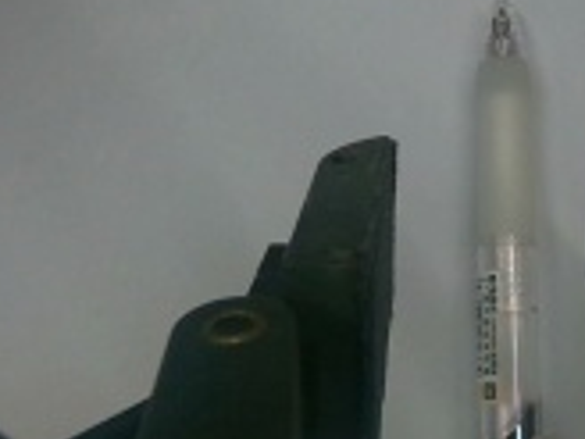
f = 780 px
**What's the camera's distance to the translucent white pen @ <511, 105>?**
The translucent white pen @ <511, 105> sits 15.4cm from the camera.

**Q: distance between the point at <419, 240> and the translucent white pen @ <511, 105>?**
The translucent white pen @ <511, 105> lies at a distance from the point at <419, 240> of about 3.4cm.

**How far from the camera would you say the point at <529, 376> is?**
The camera is separated from the point at <529, 376> by 13.8cm.

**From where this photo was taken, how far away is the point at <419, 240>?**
The z-distance from the camera to the point at <419, 240> is 15.4cm.

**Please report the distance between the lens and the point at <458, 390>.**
The photo places the point at <458, 390> at a depth of 14.5cm.

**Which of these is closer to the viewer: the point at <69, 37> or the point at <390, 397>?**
In the depth comparison of the point at <69, 37> and the point at <390, 397>, the closer one is the point at <390, 397>.

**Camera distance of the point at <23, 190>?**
The distance from the camera to the point at <23, 190> is 17.6cm.

